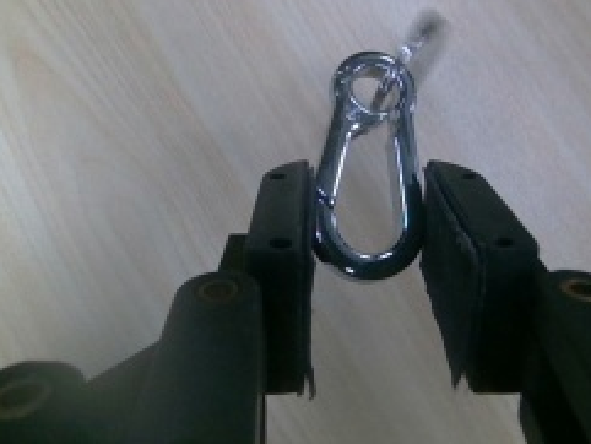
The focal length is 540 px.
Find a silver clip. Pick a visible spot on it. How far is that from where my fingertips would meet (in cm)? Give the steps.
Where the fingertips would meet: at (362, 204), depth ≈ 11.2 cm
Silver clip: at (359, 116), depth ≈ 11.6 cm
Forward = object depth − fingertip depth = 11.6 − 11.2 = 0.4 cm
Right of the fingertips ≈ 0.0 cm
Down from the fingertips ≈ -1.9 cm
Straight-line distance = √(forward² + right² + down²) = √(0.4² + 0.0² + (-1.9)²) = 1.9 cm
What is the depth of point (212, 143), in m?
0.153
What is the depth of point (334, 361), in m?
0.152
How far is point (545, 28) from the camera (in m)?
0.146
